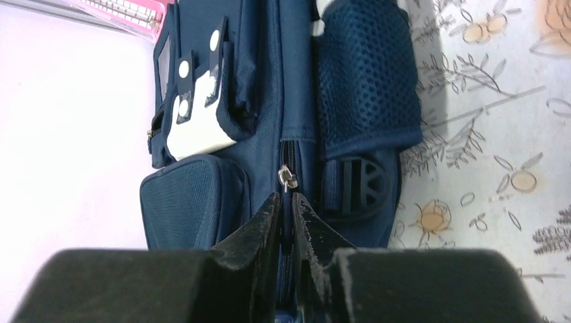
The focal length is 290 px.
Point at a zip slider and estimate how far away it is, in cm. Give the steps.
Pixel: (288, 178)
Edge pixels: (282, 166), (292, 189)
Size in the image = sqrt((292 - 282)**2 + (189 - 166)**2) = 25 px
Actual size ~ 1.2 cm
Depth = focal length * actual size / size in the image = 290 * 1.2 / 25 = 13.9 cm
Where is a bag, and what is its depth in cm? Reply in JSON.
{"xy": [306, 134], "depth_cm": 14.1}
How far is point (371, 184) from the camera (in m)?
0.141
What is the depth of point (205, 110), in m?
0.195
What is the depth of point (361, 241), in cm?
14.7
